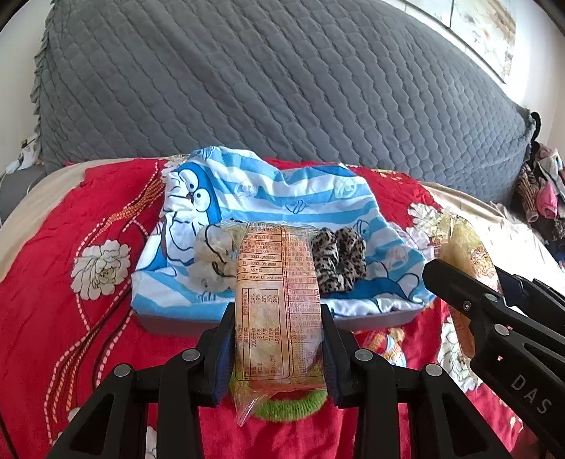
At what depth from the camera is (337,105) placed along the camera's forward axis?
0.551 meters

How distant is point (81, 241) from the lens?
238 mm

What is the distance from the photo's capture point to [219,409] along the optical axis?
6.11 inches

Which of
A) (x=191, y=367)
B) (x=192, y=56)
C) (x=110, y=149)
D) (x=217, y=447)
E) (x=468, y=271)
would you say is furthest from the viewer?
(x=110, y=149)

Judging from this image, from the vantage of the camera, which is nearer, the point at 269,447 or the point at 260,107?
the point at 269,447

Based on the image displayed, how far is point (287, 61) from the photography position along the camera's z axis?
47.1cm

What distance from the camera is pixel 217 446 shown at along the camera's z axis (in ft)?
0.418

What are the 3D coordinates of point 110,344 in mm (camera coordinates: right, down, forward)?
(-174, 111, 170)

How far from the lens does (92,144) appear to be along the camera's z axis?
44.8cm

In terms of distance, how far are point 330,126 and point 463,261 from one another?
56.0 centimetres

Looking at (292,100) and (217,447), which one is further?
(292,100)

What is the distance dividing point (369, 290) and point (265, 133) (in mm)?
453

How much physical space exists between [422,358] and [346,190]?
10.17 inches

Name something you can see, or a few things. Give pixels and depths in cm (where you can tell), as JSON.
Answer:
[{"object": "small toy egg packet", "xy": [385, 348], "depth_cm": 17.9}, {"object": "white scrunchie", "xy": [212, 260], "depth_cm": 22.3}, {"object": "blue striped Doraemon cloth", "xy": [283, 192], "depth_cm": 35.1}, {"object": "red flowered bedspread", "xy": [54, 312]}, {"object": "leopard scrunchie", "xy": [339, 260], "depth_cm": 28.2}, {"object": "grey tray", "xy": [380, 319], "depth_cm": 21.6}]

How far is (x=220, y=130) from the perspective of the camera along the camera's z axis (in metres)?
0.534

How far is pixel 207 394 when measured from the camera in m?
0.057

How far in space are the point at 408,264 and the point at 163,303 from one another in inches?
10.22

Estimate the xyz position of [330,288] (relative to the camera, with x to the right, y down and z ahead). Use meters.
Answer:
(0.052, 0.063, 0.246)
